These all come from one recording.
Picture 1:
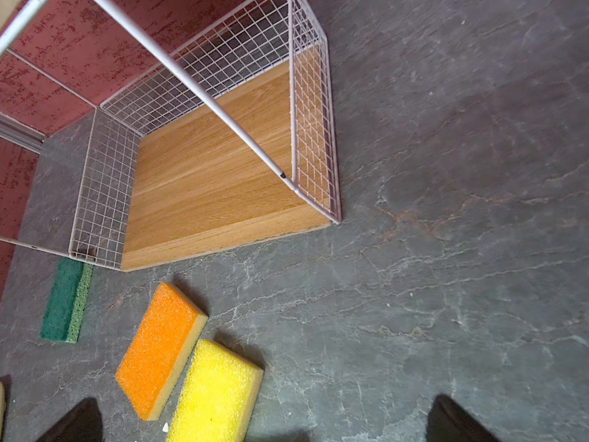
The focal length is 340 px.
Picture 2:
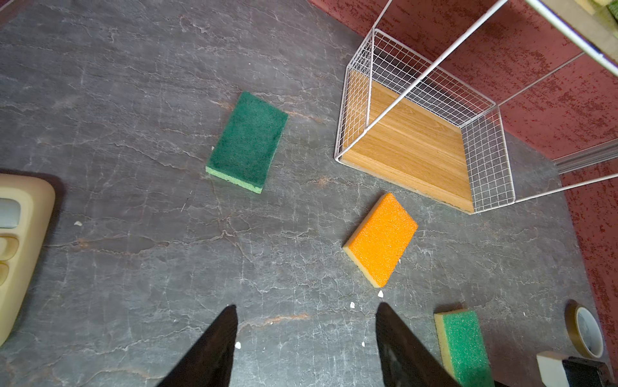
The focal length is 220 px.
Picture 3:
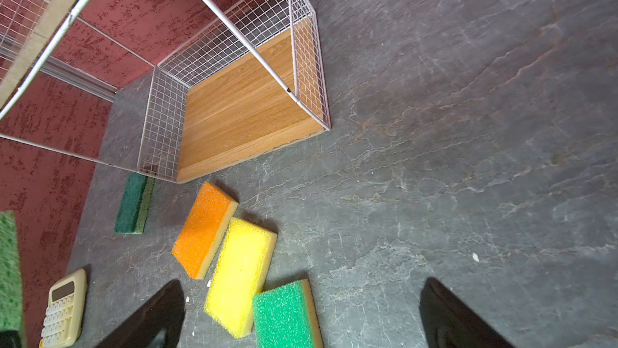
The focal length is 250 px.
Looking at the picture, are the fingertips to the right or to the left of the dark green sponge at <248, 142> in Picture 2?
right
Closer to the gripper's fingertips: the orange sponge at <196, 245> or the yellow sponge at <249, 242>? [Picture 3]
the yellow sponge
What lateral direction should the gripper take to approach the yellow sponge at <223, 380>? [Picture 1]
left
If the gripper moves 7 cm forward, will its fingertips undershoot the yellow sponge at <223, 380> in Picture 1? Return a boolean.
true
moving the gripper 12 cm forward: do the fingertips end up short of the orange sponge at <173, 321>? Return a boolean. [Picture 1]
true
